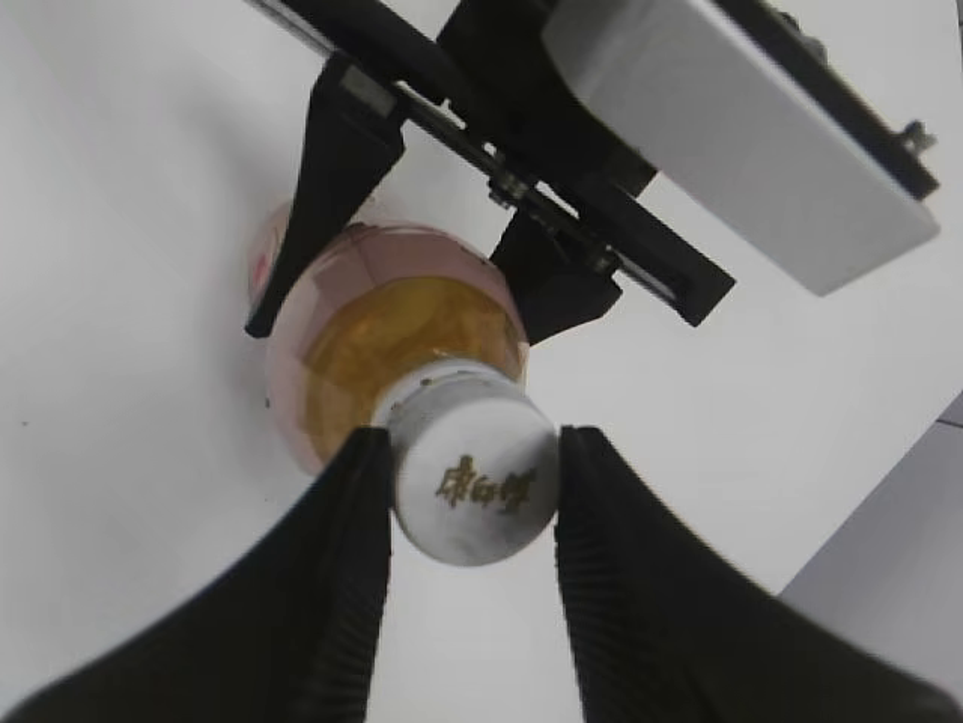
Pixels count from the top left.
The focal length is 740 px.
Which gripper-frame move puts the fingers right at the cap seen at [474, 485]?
0.1 cm left; 0.5 cm up; 0.6 cm back
